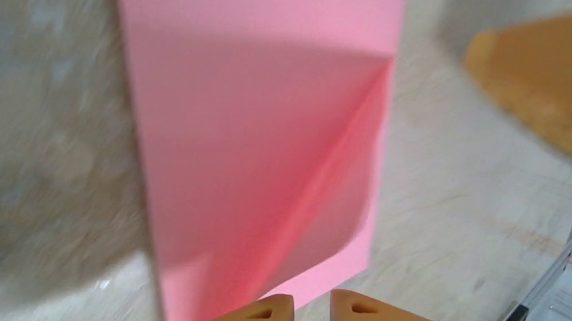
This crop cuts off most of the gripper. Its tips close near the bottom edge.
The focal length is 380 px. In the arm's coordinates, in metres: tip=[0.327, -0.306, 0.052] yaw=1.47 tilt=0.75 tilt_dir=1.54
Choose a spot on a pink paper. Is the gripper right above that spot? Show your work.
Pink paper: at (261, 43)
Spot straight below the gripper: (230, 245)
Error right in the image ≈ 0.013 m
Error up in the image ≈ 0.060 m
Image right, in the arm's axes = (cos(yaw), sin(yaw)) = (cos(1.47), sin(1.47)) = (0.101, 0.995)
Image up, in the arm's axes = (-sin(yaw), cos(yaw)) = (-0.995, 0.101)
Move = error right · image right + error up · image up = 0.013 · (0.101, 0.995) + 0.060 · (-0.995, 0.101) = (-0.058, 0.019) m
Goal = tip + move = (0.327, -0.306) + (-0.058, 0.019) = (0.269, -0.287) m
Length of the move = √((-0.058)² + 0.019²) = 0.061 m
Lined up (within 0.02 m)? 0.061 ≥ 0.02, so no
